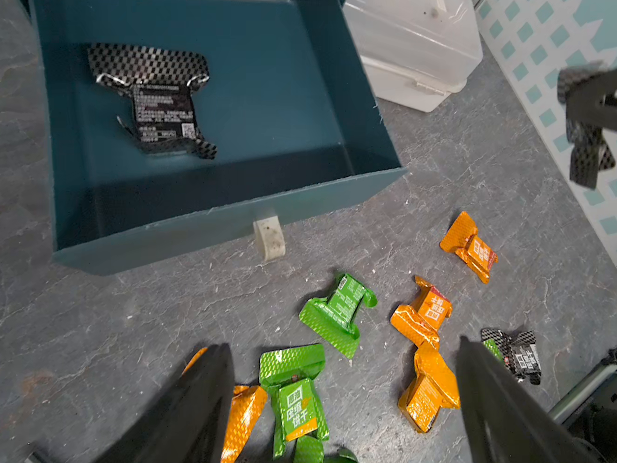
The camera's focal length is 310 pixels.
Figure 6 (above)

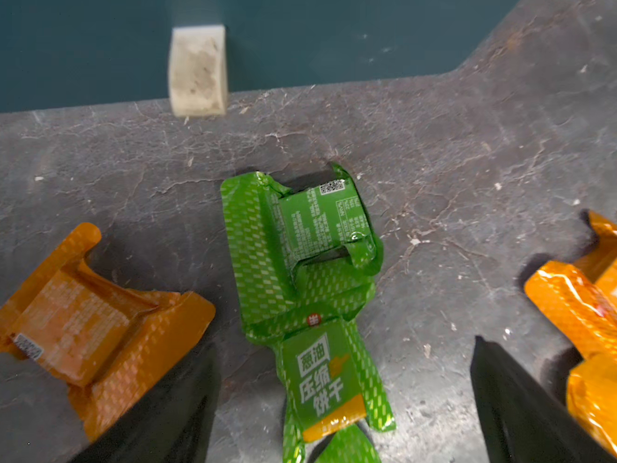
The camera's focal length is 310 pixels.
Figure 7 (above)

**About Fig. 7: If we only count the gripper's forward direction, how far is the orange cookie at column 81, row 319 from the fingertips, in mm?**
about 37 mm

